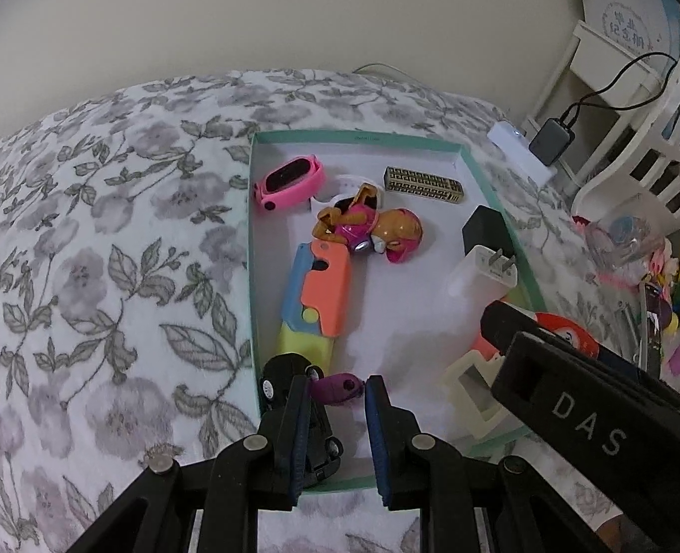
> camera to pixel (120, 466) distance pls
13.6 cm.
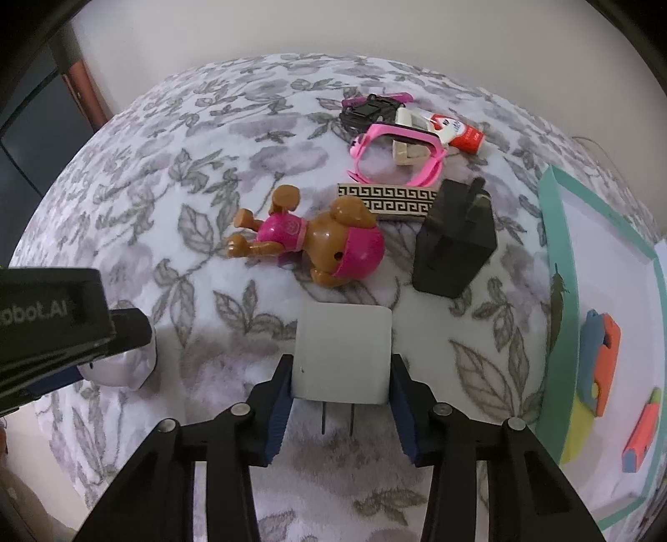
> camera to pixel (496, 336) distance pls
12.7 cm.
